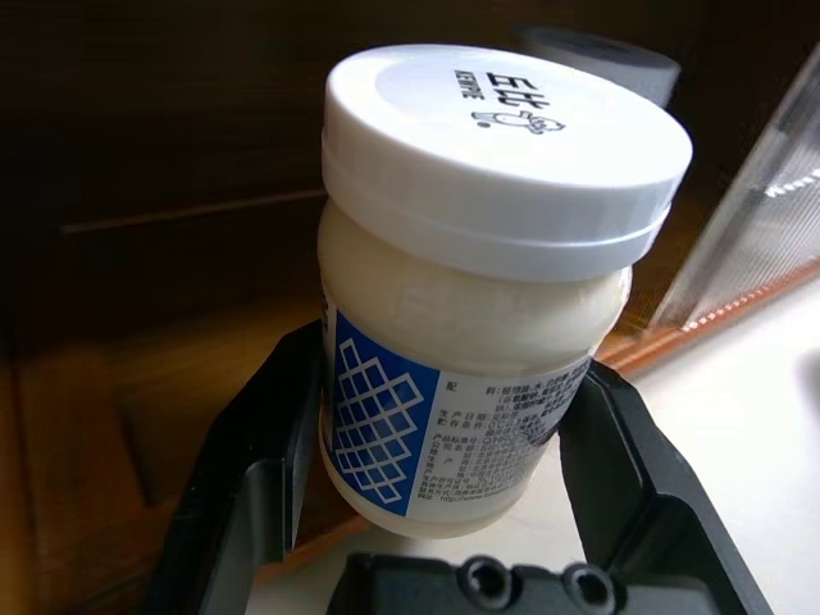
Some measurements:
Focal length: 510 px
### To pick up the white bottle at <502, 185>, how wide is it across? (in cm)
4.5

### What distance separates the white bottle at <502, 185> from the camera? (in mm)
55

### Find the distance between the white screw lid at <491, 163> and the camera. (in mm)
56

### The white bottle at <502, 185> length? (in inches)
3.5

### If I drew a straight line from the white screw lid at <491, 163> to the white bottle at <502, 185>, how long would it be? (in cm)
0.3

